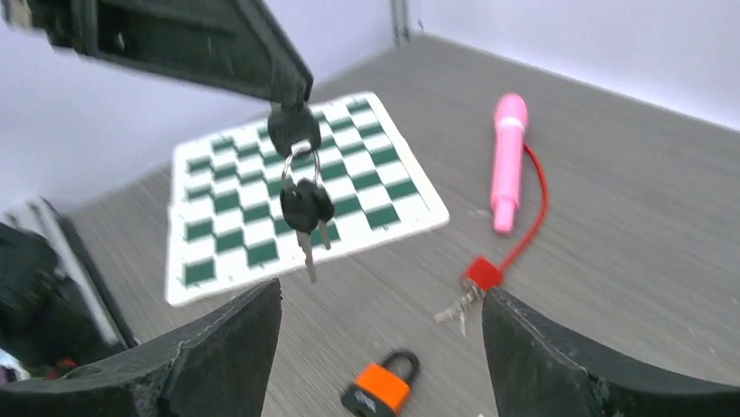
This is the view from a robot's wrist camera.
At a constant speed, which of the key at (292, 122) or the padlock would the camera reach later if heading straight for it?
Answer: The padlock.
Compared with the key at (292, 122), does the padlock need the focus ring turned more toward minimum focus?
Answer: No.
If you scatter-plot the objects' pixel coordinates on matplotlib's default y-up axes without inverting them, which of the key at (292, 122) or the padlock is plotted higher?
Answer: The padlock.
